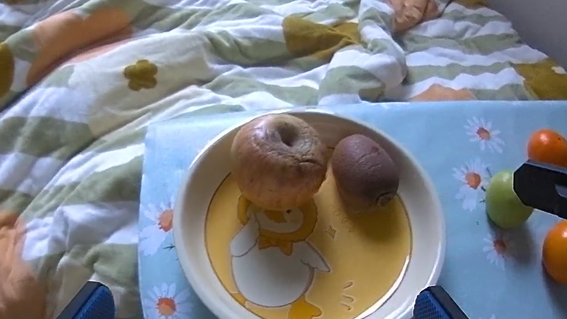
lens-to-green fruit at (x=507, y=212) distance ... 0.257 meters.
the kiwi at (x=366, y=173) grip opening ... 0.048 meters.
depth at the cream plate ... 0.249 meters.
the kiwi at (x=366, y=173)–the green fruit at (x=507, y=212) distance ... 0.137 meters.
